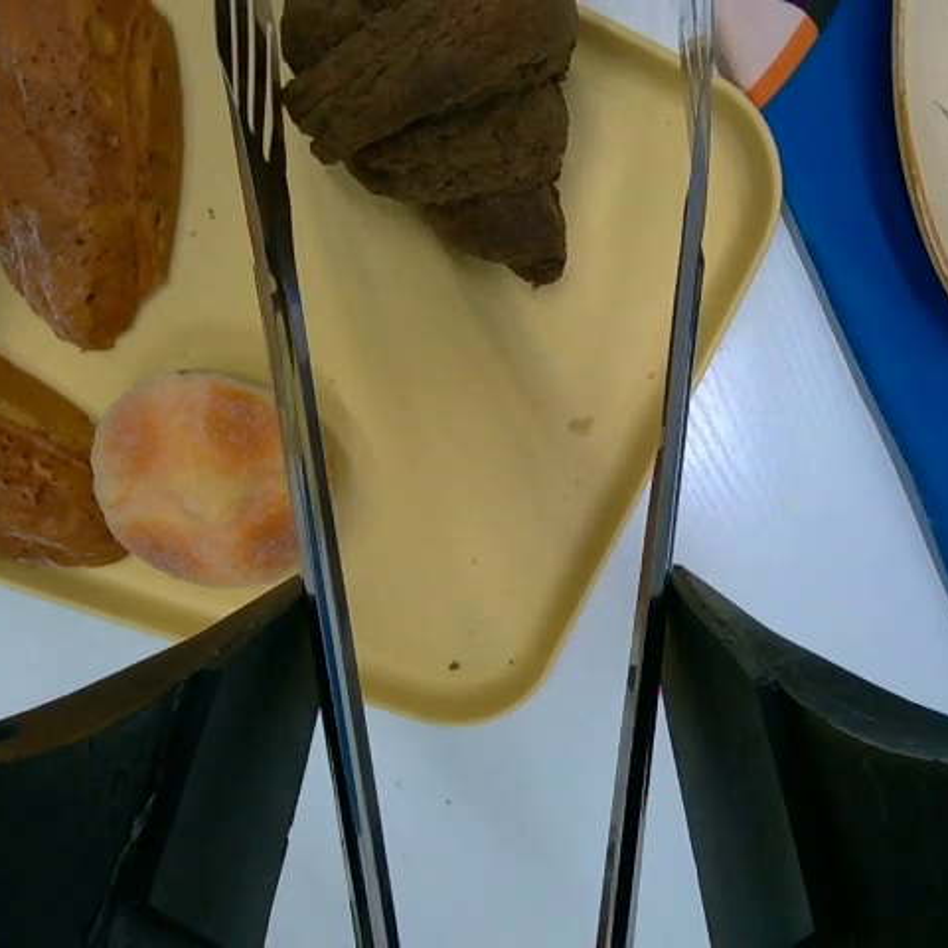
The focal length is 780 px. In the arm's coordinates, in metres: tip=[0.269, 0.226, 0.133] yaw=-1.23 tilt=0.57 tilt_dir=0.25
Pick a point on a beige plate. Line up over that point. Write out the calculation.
Beige plate: pixel (490, 403)
Where the gripper would land: (484, 442)
Offset right in the image ≈ 0.002 m
Offset up in the image ≈ 0.012 m
Image right, in the arm's axes = (cos(yaw), sin(yaw)) = (cos(-1.23), sin(-1.23)) = (0.334, -0.942)
Image up, in the arm's axes = (-sin(yaw), cos(yaw)) = (0.942, 0.334)
Move = offset right · image right + offset up · image up = 0.002 · (0.334, -0.942) + 0.012 · (0.942, 0.334) = (0.012, 0.002) m
New position = tip + move = (0.269, 0.226) + (0.012, 0.002) = (0.281, 0.228) m
Length of the move = √(0.012² + 0.002²) = 0.012 m
Lined up already (within 0.02 m)? 0.012 < 0.02, so yes
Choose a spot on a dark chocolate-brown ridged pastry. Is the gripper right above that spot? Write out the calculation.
Dark chocolate-brown ridged pastry: pixel (433, 97)
Where the gripper would land: (484, 442)
Offset right in the image ≈ -0.010 m
Offset up in the image ≈ 0.092 m
Image right, in the arm's axes = (cos(yaw), sin(yaw)) = (cos(-1.23), sin(-1.23)) = (0.334, -0.942)
Image up, in the arm's axes = (-sin(yaw), cos(yaw)) = (0.942, 0.334)
Move = offset right · image right + offset up · image up = -0.010 · (0.334, -0.942) + 0.092 · (0.942, 0.334) = (0.083, 0.040) m
New position = tip + move = (0.269, 0.226) + (0.083, 0.040) = (0.352, 0.266) m
Length of the move = √(0.083² + 0.040²) = 0.092 m
Lined up (within 0.02 m)? 0.092 ≥ 0.02, so no
